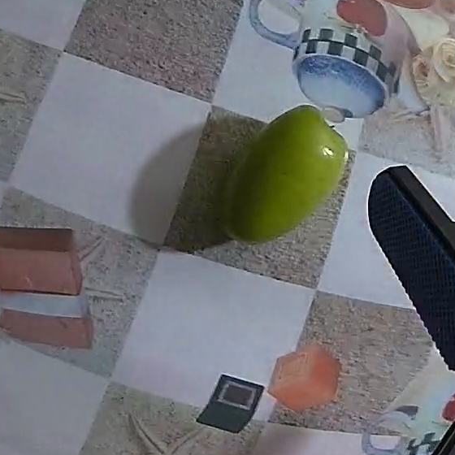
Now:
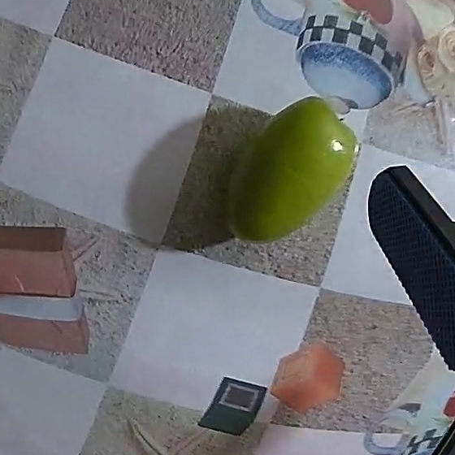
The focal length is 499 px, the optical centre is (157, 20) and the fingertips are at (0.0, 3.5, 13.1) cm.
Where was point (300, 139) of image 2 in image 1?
[291, 145]
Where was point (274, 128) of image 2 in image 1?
[268, 136]
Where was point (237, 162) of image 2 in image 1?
[233, 168]
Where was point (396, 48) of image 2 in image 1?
[391, 58]
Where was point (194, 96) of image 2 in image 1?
[195, 106]
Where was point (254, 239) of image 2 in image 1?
[251, 241]
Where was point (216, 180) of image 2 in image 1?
[215, 186]
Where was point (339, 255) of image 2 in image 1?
[335, 257]
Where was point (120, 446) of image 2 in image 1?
[121, 441]
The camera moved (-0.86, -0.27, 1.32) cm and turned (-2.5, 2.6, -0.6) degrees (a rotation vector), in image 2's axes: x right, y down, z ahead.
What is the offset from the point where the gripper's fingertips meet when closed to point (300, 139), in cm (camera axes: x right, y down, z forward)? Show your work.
In image 1: (291, 145)
Lens distortion: noticeable, but triangulation still works here
Corrected for the turn = (291, 145) rotated by (2.5, -2.6, 0.6) degrees = (265, 122)
Disparity in x = 265 - 300 = -35 px
Pixels from centre = 265 - 157 = 108 px
Depth = (focal length * move right - pixels from centre * move ahead) / disparity = (499 * (-0.86) - 108 * 1.32) / (-35) = (-429.14 - 142.56) / (-35) = -571.7 / (-35) = 16.3 cm
Right of the camera ~ 4.9 cm
Down from the camera ~ 4.1 cm
Offset = (right, down, depth) - fingertips = (4.9, 4.1, 16.3) - (0.0, 3.5, 13.1) = (4.9, 0.6, 3.2) cm
Is that point where the fingertips would close? no
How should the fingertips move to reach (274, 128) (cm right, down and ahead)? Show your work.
In image 1: (268, 136)
Lens distortion: small
Corrected for the turn = (268, 136) rotated by (2.5, -2.6, 0.6) degrees = (242, 113)
Disparity in x = 242 - 274 = -32 px
Pixels from centre = 242 - 157 = 85 px
Depth = (focal length * move right - pixels from centre * move ahead) / disparity = (499 * (-0.86) - 85 * 1.32) / (-32) = (-429.14 - 112.2) / (-32) = -541.34 / (-32) = 16.9 cm
Right of the camera ~ 4.1 cm
Down from the camera ~ 3.8 cm
Offset = (right, down, depth) - fingertips = (4.1, 3.8, 16.9) - (0.0, 3.5, 13.1) = (4.1, 0.3, 3.8) cm
Is that point where the fingertips would close? no
